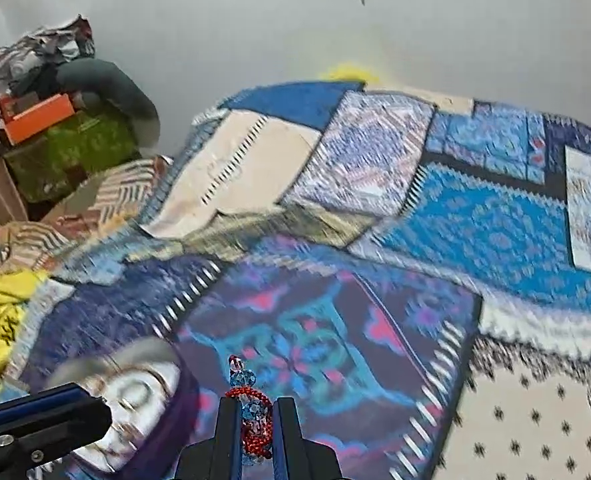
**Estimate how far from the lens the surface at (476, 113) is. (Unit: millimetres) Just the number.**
652

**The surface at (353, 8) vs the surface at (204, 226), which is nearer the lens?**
surface at (204, 226)

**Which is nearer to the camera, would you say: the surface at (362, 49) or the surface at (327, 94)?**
surface at (327, 94)

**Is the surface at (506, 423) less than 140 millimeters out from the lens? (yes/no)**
no

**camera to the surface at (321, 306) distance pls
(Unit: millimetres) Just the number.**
285

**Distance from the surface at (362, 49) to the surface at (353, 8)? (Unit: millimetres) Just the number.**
149

